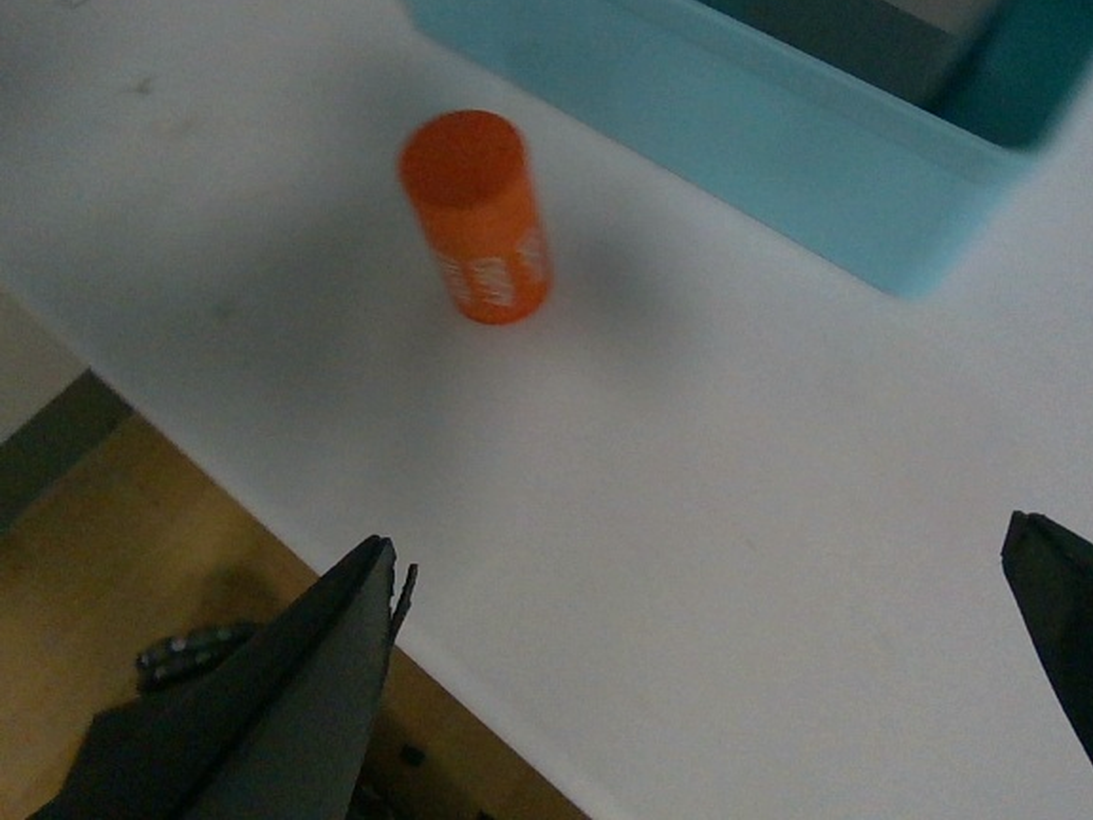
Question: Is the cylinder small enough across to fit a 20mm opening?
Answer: Nope

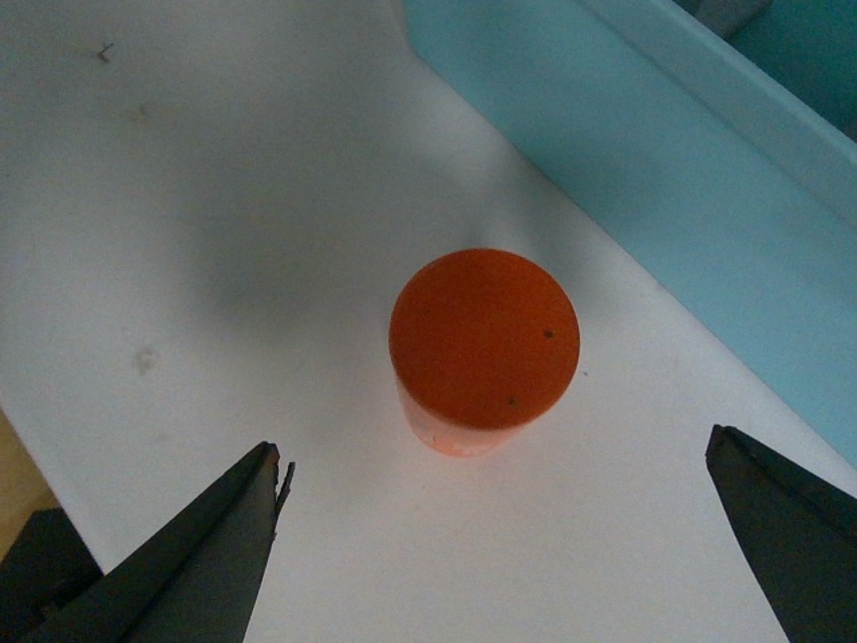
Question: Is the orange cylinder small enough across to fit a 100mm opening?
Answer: Yep

